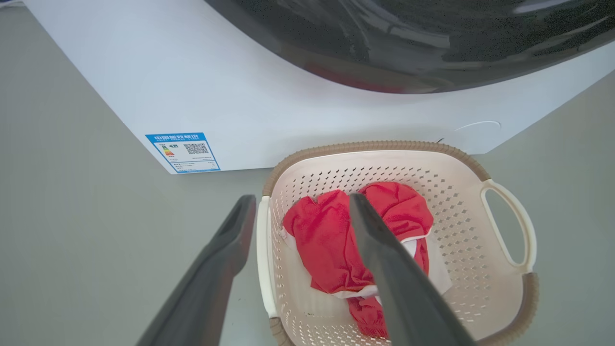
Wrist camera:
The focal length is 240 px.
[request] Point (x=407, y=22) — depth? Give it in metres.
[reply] 0.186 metres
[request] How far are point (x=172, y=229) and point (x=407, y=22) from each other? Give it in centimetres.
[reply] 39.4 centimetres
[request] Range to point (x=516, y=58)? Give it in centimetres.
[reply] 21.2 centimetres
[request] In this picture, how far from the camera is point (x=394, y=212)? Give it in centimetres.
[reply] 31.8 centimetres
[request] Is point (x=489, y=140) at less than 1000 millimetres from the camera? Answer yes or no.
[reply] Yes
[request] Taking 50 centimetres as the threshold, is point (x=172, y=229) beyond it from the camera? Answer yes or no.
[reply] No
